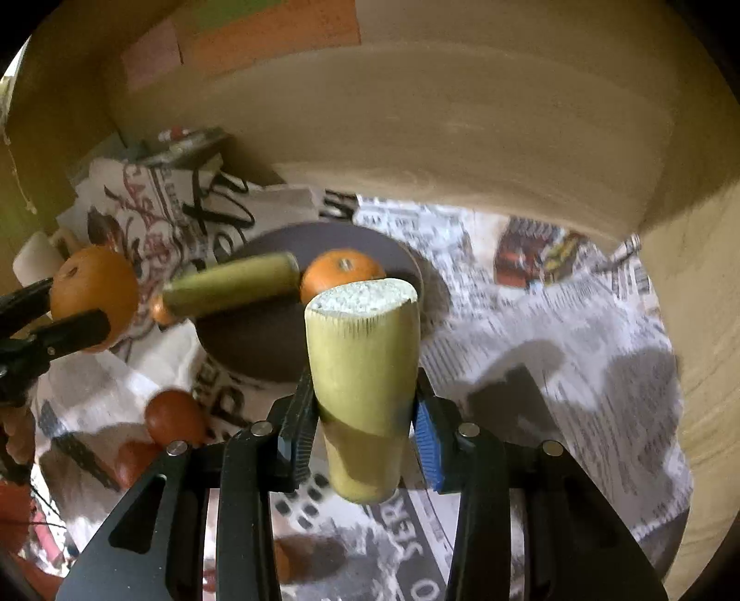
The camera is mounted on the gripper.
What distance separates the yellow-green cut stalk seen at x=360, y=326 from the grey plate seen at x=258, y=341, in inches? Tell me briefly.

About 6.1 in apart.

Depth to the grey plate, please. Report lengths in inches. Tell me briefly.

It's about 8.2 in away.

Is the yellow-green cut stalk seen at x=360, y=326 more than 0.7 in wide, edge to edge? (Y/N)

Y

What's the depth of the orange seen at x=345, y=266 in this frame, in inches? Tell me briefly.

7.7 in or so.

